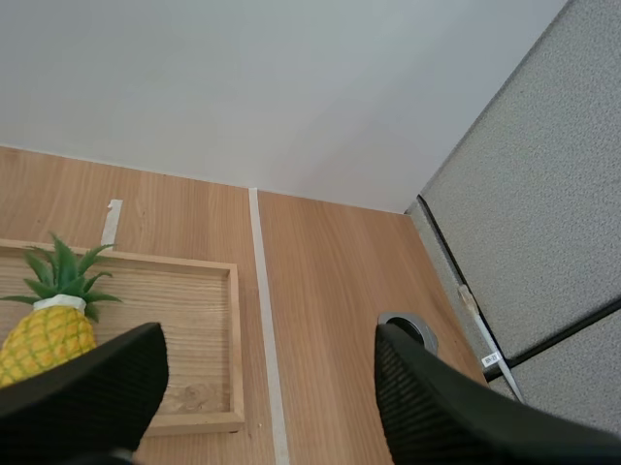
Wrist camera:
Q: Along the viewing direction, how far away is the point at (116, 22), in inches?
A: 13.4 inches
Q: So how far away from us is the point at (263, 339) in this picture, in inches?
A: 14.8 inches
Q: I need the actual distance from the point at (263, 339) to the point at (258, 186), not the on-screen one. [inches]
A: 8.8 inches
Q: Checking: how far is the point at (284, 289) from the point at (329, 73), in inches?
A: 9.7 inches
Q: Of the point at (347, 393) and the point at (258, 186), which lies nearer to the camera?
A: the point at (347, 393)
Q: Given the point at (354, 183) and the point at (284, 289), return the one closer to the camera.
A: the point at (284, 289)
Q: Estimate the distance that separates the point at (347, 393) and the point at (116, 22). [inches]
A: 16.3 inches
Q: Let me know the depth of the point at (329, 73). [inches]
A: 16.3 inches
